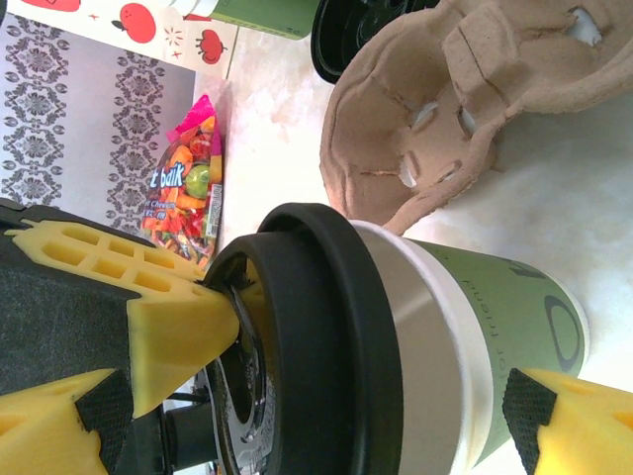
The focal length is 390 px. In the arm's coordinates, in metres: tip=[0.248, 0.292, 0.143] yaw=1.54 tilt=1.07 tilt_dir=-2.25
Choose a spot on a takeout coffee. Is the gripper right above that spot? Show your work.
Takeout coffee: at (396, 357)
Going straight down, the gripper lands at: (568, 340)
Error right in the image ≈ 0.023 m (as if seen from straight overhead; perspective puts the point's pixel left of the landing spot)
Error up in the image ≈ 0.011 m (as if seen from straight overhead; perspective puts the point's pixel below the landing spot)
Image right, in the arm's axes = (cos(yaw), sin(yaw)) = (cos(1.54), sin(1.54)) = (0.031, 1.000)
Image up, in the arm's axes = (-sin(yaw), cos(yaw)) = (-1.000, 0.031)
Move = error right × image right + error up × image up = 0.023 × (0.031, 1.000) + 0.011 × (-1.000, 0.031) = (-0.010, 0.023) m
Goal = tip + move = (0.248, 0.292) + (-0.010, 0.023) = (0.238, 0.315) m
Length of the move = √((-0.010)² + 0.023²) = 0.025 m
Lined up (within 0.02 m)? 0.025 ≥ 0.02, so no
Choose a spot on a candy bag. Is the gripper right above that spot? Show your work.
Candy bag: at (189, 189)
Going straight down, the gripper lands at: (568, 340)
Error right in the image ≈ -0.394 m
Error up in the image ≈ 0.142 m
Image right, in the arm's axes = (cos(yaw), sin(yaw)) = (cos(1.54), sin(1.54)) = (0.031, 1.000)
Image up, in the arm's axes = (-sin(yaw), cos(yaw)) = (-1.000, 0.031)
Move = error right × image right + error up × image up = -0.394 × (0.031, 1.000) + 0.142 × (-1.000, 0.031) = (-0.154, -0.390) m
Goal = tip + move = (0.248, 0.292) + (-0.154, -0.390) = (0.094, -0.098) m
Length of the move = √((-0.154)² + (-0.390)²) = 0.419 m
Lined up (within 0.02 m)? 0.419 ≥ 0.02, so no
